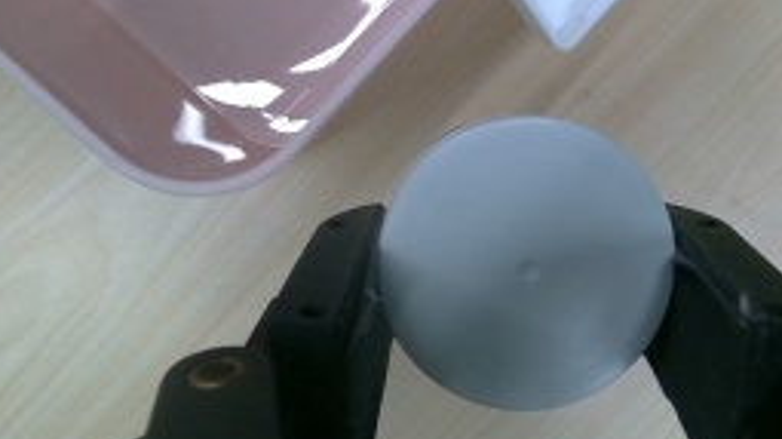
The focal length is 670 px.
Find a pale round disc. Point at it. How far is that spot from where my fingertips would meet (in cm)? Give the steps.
Where the fingertips would meet: pixel (511, 259), depth ≈ 11.4 cm
Pale round disc: pixel (529, 237), depth ≈ 8.5 cm
Forward = object depth − fingertip depth = 8.5 − 11.4 = -2.9 cm
Right of the fingertips ≈ 0.0 cm
Down from the fingertips ≈ -0.5 cm
Straight-line distance = √(forward² + right² + down²) = √((-2.9)² + 0.0² + (-0.5)²) = 2.9 cm
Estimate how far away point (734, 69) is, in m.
0.284
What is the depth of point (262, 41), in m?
0.251
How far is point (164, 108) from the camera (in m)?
0.196
